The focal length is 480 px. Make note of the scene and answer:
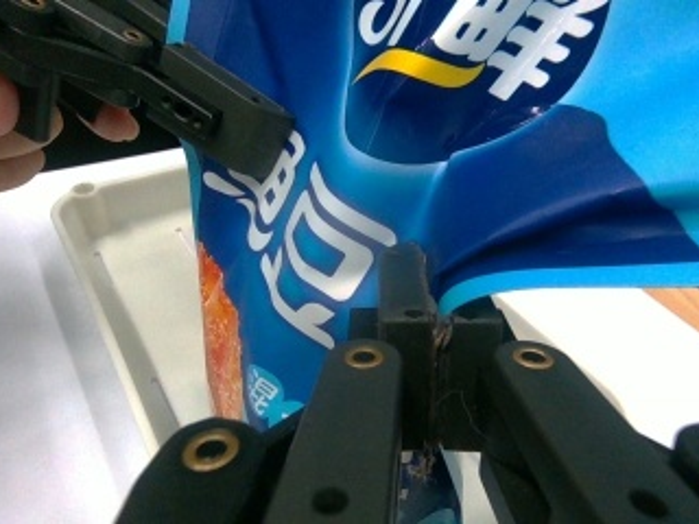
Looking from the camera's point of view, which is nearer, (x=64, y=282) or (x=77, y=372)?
(x=77, y=372)

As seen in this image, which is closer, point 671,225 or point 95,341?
point 671,225

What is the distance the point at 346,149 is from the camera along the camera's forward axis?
0.11 meters

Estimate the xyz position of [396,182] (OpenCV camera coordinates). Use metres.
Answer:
(0.010, -0.017, 0.102)

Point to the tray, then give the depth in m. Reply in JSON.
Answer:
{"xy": [119, 284], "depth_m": 0.310}

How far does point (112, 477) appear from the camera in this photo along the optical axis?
0.22m

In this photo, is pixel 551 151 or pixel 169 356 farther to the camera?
pixel 169 356

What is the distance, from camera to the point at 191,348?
281 mm

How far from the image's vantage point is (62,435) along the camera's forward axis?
0.777ft

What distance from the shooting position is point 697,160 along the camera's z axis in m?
0.07

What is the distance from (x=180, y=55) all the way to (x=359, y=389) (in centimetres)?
9.3

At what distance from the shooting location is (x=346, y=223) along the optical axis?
0.369 feet

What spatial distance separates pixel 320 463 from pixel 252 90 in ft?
0.32

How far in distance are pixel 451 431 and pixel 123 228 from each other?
317mm

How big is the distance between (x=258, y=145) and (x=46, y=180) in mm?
341

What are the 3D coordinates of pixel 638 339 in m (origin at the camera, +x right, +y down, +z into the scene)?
(0.202, 0.054, 0.319)

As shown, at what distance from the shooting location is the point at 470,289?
3.34 inches

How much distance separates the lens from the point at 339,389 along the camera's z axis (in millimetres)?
63
